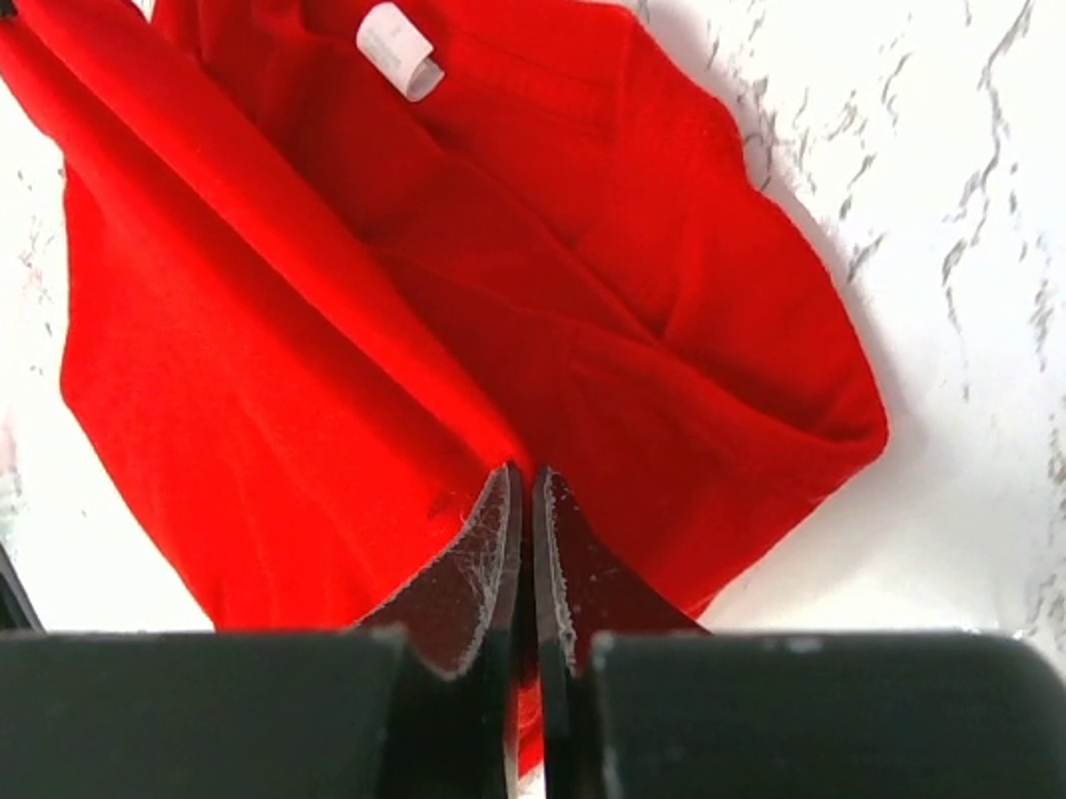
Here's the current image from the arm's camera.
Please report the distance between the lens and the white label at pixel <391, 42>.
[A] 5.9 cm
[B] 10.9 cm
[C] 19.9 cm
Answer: [C]
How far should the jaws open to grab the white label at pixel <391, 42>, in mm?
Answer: 14 mm
